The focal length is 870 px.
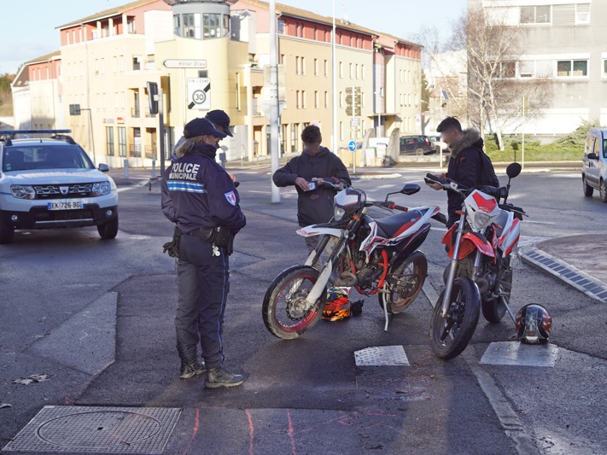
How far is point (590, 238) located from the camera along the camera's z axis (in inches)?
508

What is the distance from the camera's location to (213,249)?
5983mm

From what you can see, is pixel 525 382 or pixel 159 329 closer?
pixel 525 382

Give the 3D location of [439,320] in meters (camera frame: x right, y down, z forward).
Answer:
(1.04, 0.71, 6.66)

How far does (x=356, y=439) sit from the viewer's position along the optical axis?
487 centimetres

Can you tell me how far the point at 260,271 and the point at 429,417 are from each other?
5.85 meters

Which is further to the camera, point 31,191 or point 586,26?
point 586,26

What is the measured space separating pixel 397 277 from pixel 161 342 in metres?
2.24

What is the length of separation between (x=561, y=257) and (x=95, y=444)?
7.65m

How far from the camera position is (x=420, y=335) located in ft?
24.6

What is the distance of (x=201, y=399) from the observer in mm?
5679

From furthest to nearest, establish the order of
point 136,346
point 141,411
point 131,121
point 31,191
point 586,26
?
point 131,121 > point 586,26 > point 31,191 > point 136,346 > point 141,411

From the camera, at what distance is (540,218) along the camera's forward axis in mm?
17787

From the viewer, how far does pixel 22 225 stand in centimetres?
1365

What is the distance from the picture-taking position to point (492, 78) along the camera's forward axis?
183 ft

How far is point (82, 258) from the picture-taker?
1241 centimetres

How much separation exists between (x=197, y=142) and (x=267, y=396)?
1.79m

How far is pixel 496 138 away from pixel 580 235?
4460cm

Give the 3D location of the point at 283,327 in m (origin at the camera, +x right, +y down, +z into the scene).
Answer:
(-0.17, 0.83, 7.24)

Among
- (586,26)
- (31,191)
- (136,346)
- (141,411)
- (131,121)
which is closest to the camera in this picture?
(141,411)

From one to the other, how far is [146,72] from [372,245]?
66.5 m

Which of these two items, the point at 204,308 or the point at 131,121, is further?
the point at 131,121

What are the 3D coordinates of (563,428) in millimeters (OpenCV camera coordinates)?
(1506, 1169, 5028)
